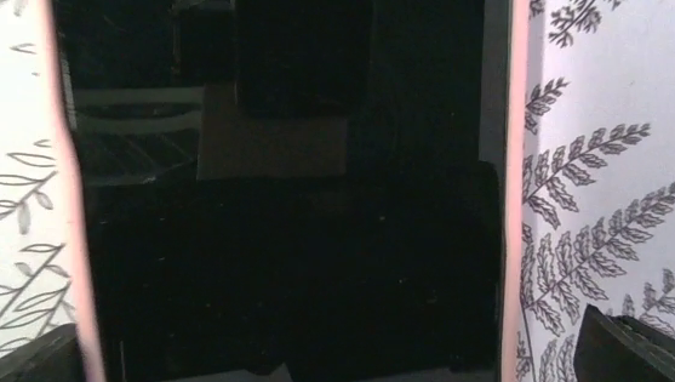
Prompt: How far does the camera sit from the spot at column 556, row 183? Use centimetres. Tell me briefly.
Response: Around 10.3 cm.

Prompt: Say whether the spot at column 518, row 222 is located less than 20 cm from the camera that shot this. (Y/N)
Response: Y

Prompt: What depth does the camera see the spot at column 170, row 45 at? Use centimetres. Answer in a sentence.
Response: The spot at column 170, row 45 sits about 8.5 cm away.

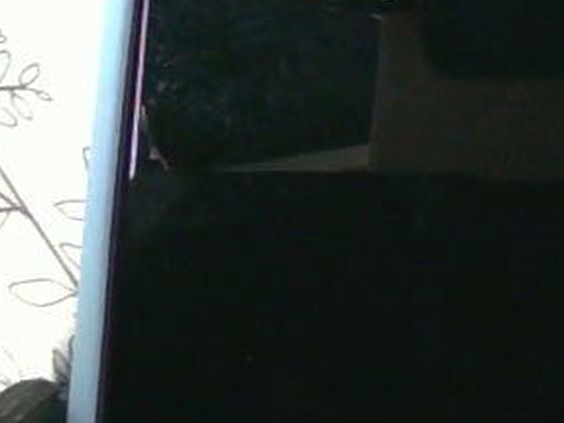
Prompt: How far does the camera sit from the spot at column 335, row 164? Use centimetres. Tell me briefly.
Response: Around 8.6 cm.

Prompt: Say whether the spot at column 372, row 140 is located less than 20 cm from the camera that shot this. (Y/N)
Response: Y

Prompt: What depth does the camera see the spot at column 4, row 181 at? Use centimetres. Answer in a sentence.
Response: The spot at column 4, row 181 sits about 10.1 cm away.

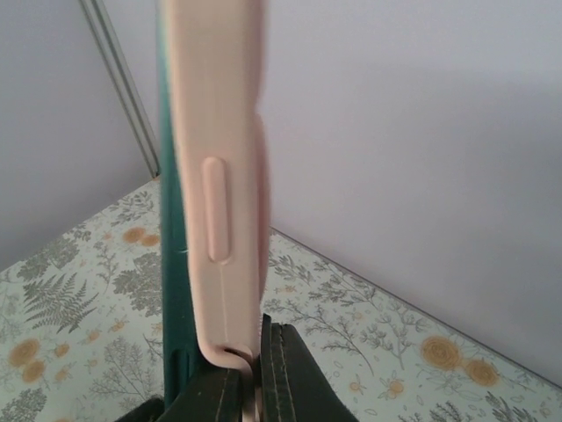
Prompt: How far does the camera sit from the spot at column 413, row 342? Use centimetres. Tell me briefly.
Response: Around 43.7 cm.

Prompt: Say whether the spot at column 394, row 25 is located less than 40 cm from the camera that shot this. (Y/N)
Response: Y

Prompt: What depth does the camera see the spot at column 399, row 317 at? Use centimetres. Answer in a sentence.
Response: The spot at column 399, row 317 sits about 46.3 cm away.

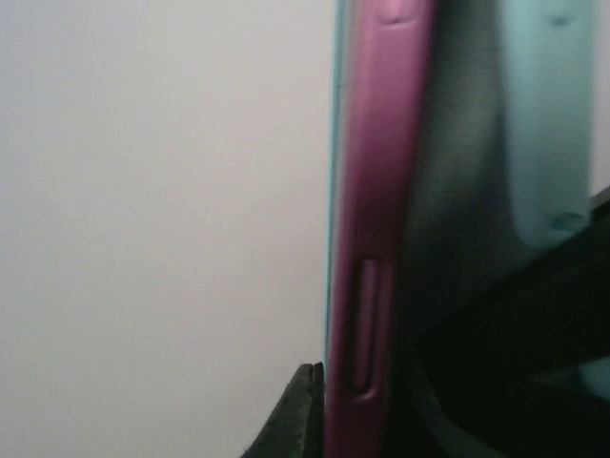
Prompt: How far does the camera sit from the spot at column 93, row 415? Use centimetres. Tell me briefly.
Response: Around 34.6 cm.

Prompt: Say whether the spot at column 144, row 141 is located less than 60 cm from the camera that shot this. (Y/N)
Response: Y

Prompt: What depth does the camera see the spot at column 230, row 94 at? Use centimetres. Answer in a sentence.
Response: The spot at column 230, row 94 sits about 26.8 cm away.

